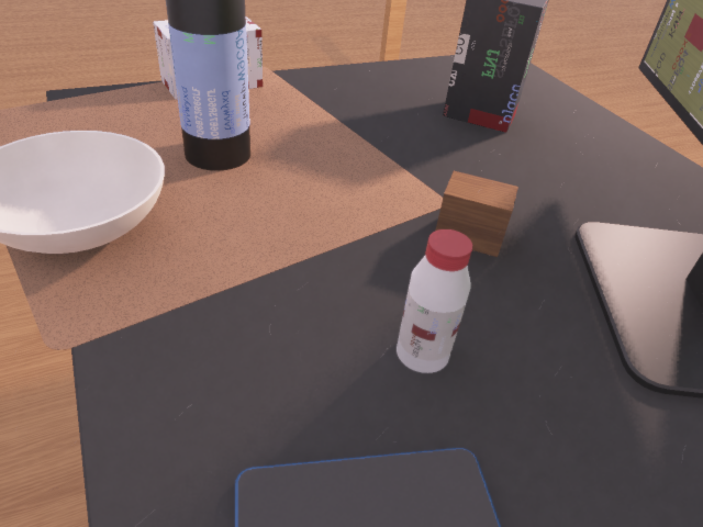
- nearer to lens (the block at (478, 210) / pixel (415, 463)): pixel (415, 463)
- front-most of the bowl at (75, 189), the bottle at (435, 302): the bottle
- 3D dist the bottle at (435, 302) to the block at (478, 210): 6.8 inches
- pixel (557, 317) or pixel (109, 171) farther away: pixel (109, 171)
